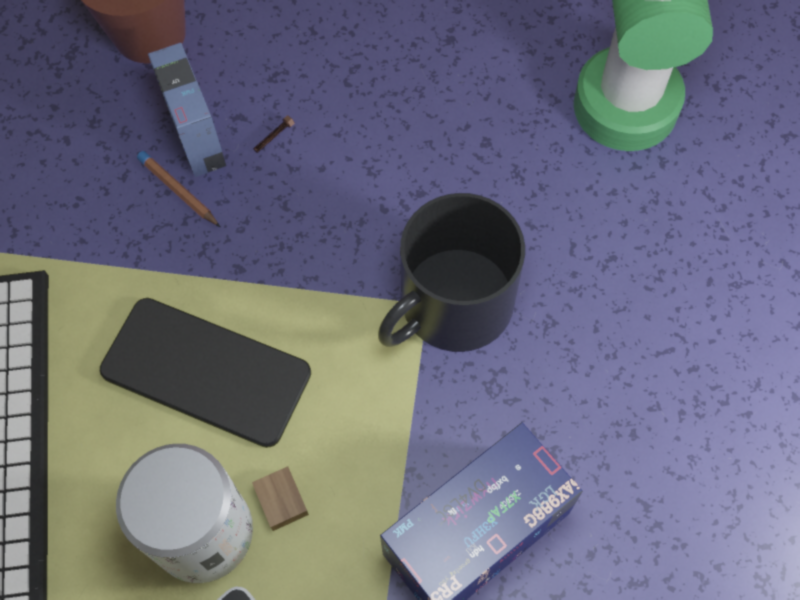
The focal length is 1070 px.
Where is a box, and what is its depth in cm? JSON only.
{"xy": [480, 519], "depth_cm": 71.2}
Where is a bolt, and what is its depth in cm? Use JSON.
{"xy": [274, 133], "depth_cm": 91.3}
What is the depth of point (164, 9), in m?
0.887
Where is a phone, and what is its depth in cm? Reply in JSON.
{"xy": [206, 372], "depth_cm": 82.5}
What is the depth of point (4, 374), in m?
0.817
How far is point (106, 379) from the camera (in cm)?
82.5
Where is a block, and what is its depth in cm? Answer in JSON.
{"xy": [280, 498], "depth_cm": 77.7}
